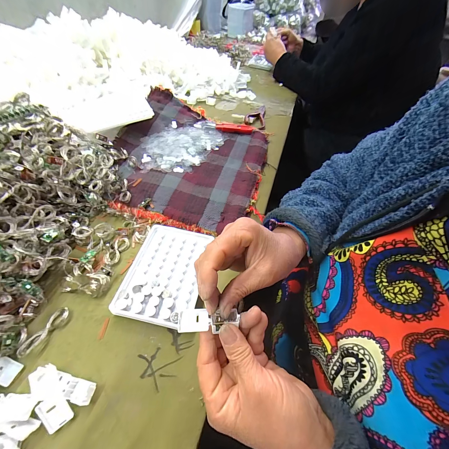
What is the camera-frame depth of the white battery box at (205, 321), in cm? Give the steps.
Opposite edges: (178, 321), (239, 321)
Physical span across the line of sight ≈ 5.7 cm
Span in pixels = 239 − 178 = 61 px
Focal length ≈ 220 px
Distance = focal length × physical span / span in pixels = 220 × 5.7 / 61 = 20.6 cm
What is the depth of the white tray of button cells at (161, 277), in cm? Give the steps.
Opposite edges: (172, 227), (146, 322)
Physical span across the line of sight ≈ 13.1 cm
Span in pixels = √((172 − 146)² + (322 − 227)²) = 98 px
Distance = focal length × physical span / span in pixels = 220 × 13.1 / 98 = 29.4 cm
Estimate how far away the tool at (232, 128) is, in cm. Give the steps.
Opposite edges: (215, 126), (254, 129)
Physical span across the line of sight ≈ 9.0 cm
Span in pixels = √((254 − 215)² + (129 − 126)²) = 39 px
Distance = focal length × physical span / span in pixels = 220 × 9.0 / 39 = 50.8 cm
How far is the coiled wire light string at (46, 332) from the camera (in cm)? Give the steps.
Opposite edges: (17, 358), (69, 309)
Physical span across the line of sight ≈ 7.7 cm
Span in pixels = √((69 − 17)² + (358 − 309)²) = 71 px
Distance = focal length × physical span / span in pixels = 220 × 7.7 / 71 = 23.9 cm
